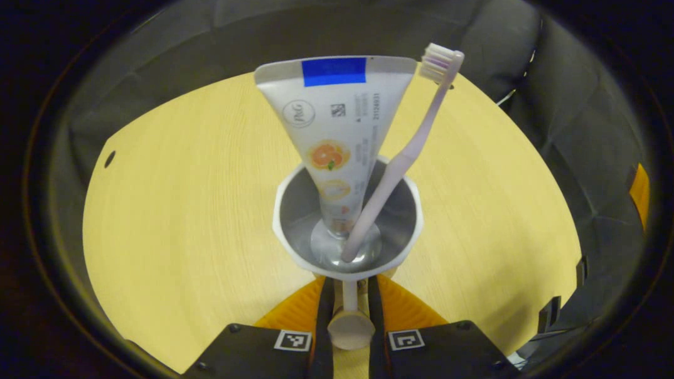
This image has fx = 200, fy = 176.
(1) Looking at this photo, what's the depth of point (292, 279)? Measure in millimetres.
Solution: 181 mm.
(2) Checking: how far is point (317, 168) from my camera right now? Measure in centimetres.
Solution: 8.0 cm.
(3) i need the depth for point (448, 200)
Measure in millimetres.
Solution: 229 mm.
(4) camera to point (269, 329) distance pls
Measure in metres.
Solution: 0.070 m.
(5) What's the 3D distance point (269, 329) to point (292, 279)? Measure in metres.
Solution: 0.114 m.
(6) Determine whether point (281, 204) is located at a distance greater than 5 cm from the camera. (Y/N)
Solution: Y.
